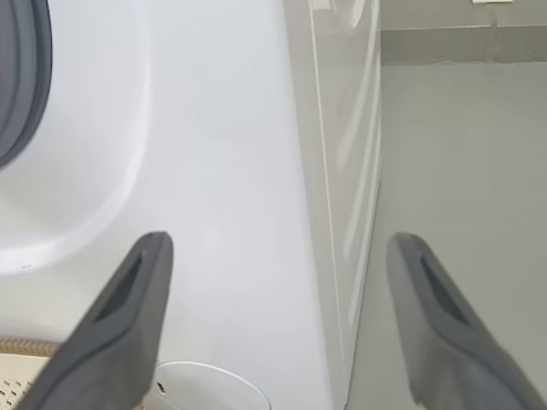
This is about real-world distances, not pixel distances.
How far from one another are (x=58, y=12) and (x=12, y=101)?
6.9cm

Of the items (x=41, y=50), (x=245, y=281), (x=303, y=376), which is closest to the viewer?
(x=41, y=50)

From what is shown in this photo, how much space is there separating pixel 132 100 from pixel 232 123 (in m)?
0.060

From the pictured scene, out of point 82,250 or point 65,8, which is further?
point 82,250

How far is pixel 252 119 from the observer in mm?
252

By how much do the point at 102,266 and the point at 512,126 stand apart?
2.100ft

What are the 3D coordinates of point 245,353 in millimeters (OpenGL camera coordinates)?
(-20, -104, -389)

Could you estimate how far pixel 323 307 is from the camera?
1.133 ft

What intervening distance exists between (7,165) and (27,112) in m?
0.058

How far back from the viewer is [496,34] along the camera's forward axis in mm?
889

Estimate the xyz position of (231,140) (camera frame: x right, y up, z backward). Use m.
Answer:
(-0.021, 0.031, -0.263)

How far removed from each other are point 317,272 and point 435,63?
73.5 centimetres

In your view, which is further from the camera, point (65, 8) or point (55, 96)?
point (55, 96)

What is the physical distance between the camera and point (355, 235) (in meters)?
0.461

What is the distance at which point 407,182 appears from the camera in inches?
28.41

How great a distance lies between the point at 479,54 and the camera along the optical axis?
0.914 m

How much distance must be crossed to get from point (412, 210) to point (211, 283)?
40.0 centimetres

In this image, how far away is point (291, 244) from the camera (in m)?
0.302

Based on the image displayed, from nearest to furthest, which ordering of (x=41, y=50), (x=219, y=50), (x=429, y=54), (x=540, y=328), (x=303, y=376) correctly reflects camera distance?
(x=219, y=50), (x=41, y=50), (x=303, y=376), (x=540, y=328), (x=429, y=54)

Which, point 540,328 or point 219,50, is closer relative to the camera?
point 219,50

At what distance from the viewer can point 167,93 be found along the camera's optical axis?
255mm

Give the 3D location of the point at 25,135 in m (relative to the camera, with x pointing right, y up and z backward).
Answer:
(-0.150, 0.042, -0.323)

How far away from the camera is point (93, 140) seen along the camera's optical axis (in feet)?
1.012
